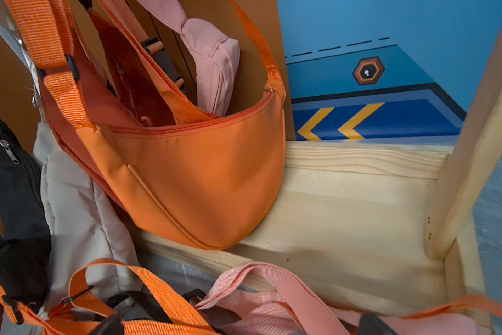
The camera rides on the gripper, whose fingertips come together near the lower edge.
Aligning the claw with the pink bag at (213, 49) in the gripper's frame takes 4 centimetres left and 11 centimetres up.
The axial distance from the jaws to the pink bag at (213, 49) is 33 centimetres.
